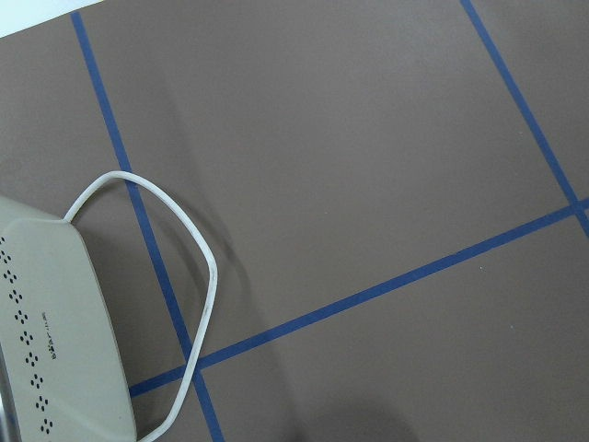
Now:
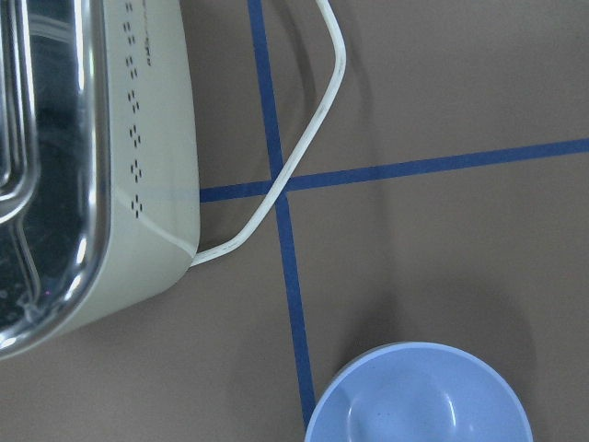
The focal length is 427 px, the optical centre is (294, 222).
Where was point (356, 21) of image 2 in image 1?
[224, 226]
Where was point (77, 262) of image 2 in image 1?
out of view
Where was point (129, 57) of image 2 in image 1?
[35, 372]
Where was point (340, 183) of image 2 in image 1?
[239, 353]
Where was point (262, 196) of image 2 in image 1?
[180, 380]
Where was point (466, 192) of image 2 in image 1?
[336, 335]
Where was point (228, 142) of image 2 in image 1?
[148, 342]
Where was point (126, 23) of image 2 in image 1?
[30, 352]
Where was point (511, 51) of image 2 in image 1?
[343, 218]
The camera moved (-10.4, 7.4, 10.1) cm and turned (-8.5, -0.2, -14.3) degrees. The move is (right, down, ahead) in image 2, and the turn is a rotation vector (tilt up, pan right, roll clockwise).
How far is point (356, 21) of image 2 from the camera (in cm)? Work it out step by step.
Same point in image 1: (224, 226)
Lens distortion: small
Corrected for the turn = (224, 226) rotated by (8.5, 0.2, 14.3) degrees = (234, 145)
Disparity in y = 145 − 21 = 124 px
Pixels from centre = 145 − 222 = -77 px
Depth = (focal length × move down − pixels from centre × move ahead) ÷ disparity = (427 × 7.4 − (-77) × 10.1) ÷ 124 = (3159.8 − (-777.7)) ÷ 124 = 3937.5 ÷ 124 = 31.8 cm
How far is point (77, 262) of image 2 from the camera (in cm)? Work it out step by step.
Same point in image 1: out of view, so can't triangulate
Depth ≈ 12.9 cm
